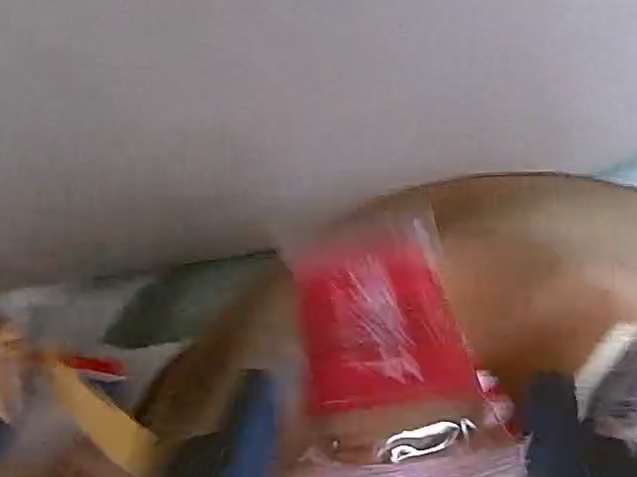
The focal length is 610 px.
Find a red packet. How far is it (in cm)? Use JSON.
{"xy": [380, 335], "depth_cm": 12.8}
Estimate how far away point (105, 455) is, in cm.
15.7
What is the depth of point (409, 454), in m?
0.122
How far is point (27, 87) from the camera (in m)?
0.253
